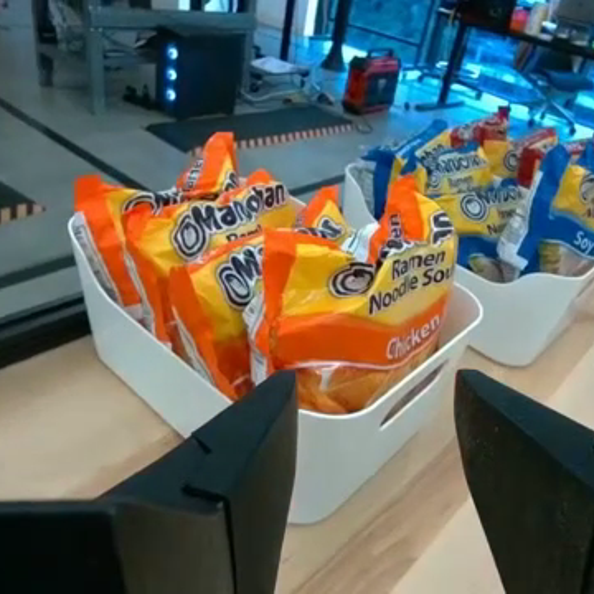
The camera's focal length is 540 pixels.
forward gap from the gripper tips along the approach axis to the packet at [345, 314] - 9 cm
